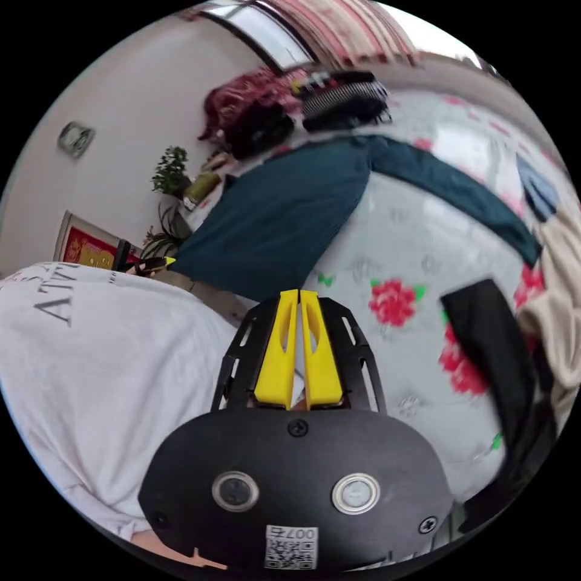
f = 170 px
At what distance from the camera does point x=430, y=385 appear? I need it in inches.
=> 9.0 in or so.
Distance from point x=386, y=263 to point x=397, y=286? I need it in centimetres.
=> 6.1 cm or so.
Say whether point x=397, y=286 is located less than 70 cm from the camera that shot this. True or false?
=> true
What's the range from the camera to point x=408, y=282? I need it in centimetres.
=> Depth: 31.3 cm.
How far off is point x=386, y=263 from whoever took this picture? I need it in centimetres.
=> Somewhere near 34.9 cm.
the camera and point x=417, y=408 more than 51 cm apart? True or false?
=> false
